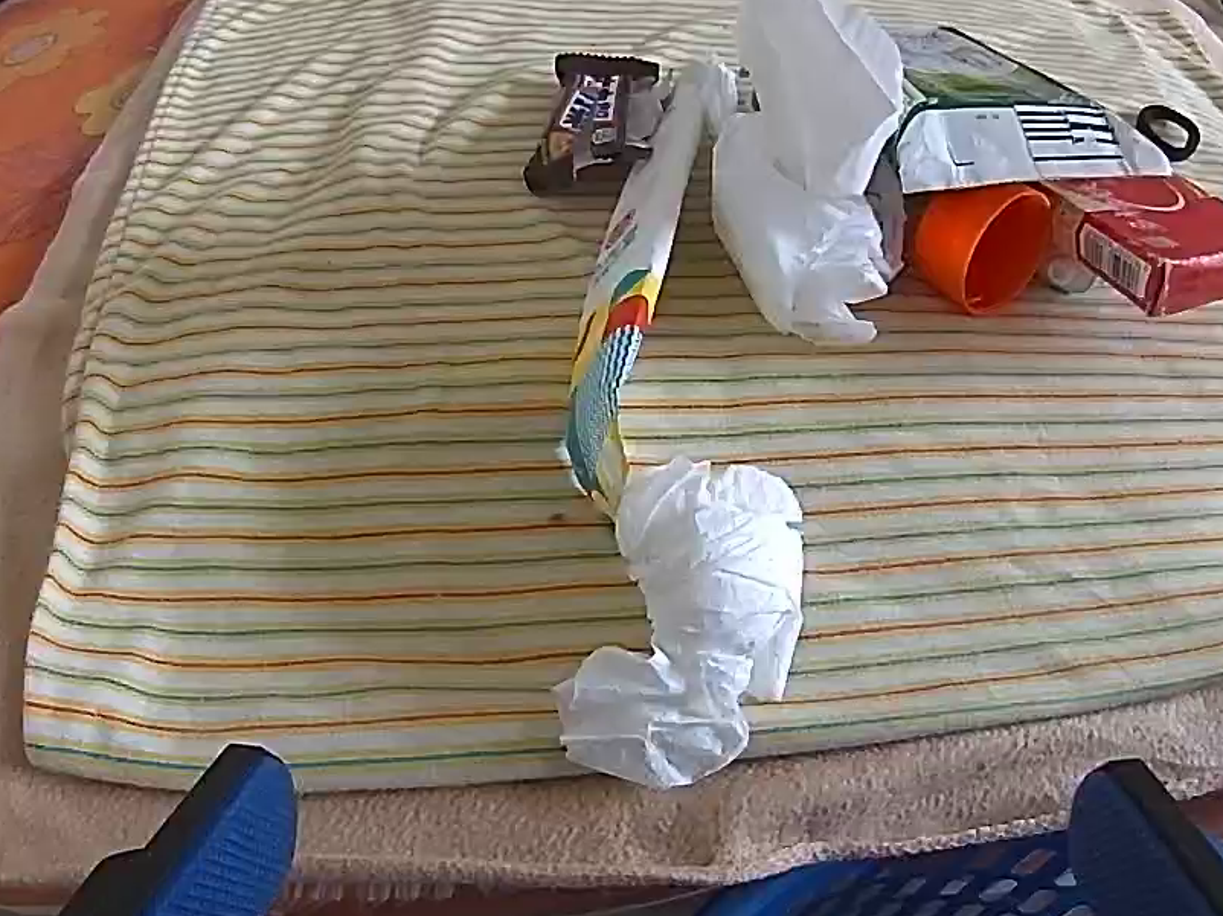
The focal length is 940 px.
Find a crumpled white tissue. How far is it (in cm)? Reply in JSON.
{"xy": [694, 624], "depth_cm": 18.6}
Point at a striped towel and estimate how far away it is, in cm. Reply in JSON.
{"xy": [1052, 479], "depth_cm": 25.9}
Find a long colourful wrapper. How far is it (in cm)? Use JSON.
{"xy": [618, 326], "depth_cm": 22.6}
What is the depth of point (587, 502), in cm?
23.8
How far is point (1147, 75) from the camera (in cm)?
43.4
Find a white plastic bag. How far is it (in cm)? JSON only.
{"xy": [808, 159], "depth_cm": 22.6}
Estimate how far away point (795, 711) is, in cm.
20.7
